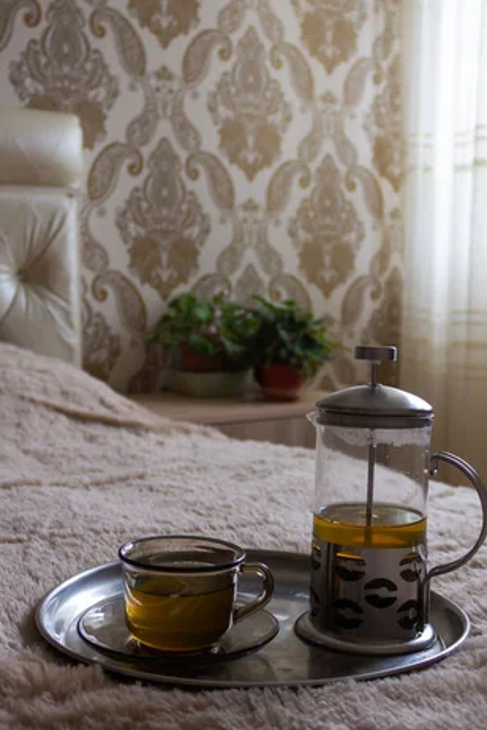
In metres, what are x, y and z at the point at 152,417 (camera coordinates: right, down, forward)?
(-0.20, 0.12, 2.05)

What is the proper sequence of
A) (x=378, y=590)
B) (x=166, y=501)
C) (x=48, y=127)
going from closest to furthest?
1. (x=378, y=590)
2. (x=166, y=501)
3. (x=48, y=127)

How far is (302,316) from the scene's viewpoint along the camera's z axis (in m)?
2.80

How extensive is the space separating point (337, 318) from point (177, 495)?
199cm

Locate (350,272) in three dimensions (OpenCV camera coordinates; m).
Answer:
(0.38, -0.33, 3.31)

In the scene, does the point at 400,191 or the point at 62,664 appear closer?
the point at 62,664

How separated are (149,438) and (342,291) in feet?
5.21

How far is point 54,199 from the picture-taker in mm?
2535

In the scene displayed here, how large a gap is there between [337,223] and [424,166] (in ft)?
1.18

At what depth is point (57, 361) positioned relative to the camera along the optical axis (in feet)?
7.54

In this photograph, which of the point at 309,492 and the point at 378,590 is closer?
the point at 378,590

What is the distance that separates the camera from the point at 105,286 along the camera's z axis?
2862 millimetres

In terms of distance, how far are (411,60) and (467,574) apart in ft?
8.56

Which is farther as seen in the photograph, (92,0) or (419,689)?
(92,0)

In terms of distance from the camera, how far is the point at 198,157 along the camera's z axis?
2974mm

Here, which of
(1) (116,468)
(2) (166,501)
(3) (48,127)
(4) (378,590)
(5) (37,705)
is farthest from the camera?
(3) (48,127)

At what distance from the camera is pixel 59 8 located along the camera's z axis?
2698 millimetres

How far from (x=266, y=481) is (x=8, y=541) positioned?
0.49m

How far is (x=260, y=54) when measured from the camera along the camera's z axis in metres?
3.05

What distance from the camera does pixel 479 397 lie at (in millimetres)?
2929

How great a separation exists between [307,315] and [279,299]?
14.5 inches

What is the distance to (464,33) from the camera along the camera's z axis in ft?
9.77

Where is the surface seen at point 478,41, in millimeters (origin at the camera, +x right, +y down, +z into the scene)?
(746, -1027, 2896)
